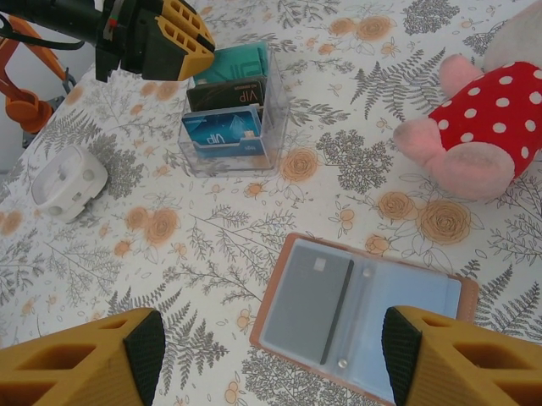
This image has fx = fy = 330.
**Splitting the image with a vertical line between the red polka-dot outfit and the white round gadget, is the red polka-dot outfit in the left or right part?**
Right

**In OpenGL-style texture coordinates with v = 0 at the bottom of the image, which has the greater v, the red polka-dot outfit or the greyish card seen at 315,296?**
The red polka-dot outfit

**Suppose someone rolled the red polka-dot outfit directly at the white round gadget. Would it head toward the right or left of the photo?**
Left

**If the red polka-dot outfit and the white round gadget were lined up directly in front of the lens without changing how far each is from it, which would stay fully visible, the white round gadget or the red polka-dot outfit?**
The red polka-dot outfit

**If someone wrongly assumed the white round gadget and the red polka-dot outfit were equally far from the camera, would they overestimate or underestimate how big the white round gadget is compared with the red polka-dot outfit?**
Underestimate

